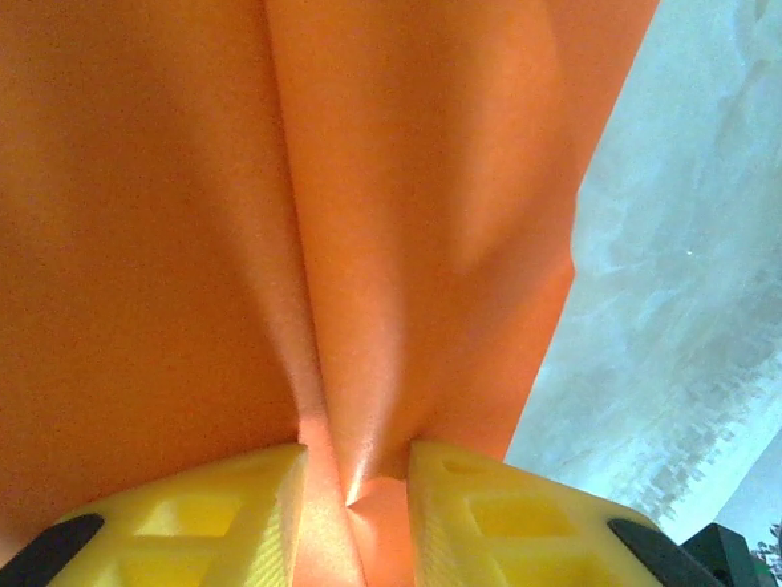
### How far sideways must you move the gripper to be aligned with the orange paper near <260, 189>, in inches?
The sideways correction needed to align the end effector with the orange paper near <260, 189> is 0.5 inches left.

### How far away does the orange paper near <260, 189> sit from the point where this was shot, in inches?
The distance from the camera to the orange paper near <260, 189> comes out to 2.6 inches.

